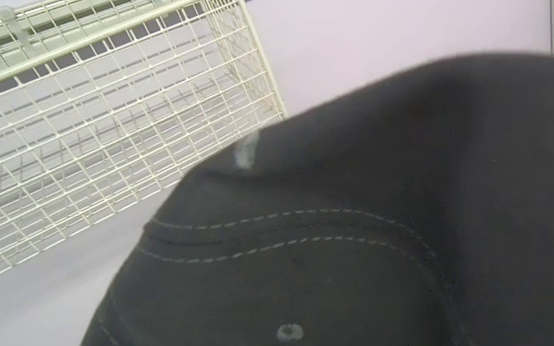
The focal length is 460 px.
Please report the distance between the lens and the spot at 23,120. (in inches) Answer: Estimated at 16.1 in.
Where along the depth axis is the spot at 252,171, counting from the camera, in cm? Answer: 10.7 cm from the camera.
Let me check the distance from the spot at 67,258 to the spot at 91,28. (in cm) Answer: I'd say 19.4 cm.
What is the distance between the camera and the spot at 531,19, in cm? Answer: Depth: 55.2 cm.
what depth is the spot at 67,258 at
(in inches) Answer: Close to 18.6 in.
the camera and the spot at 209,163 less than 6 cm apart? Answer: No.
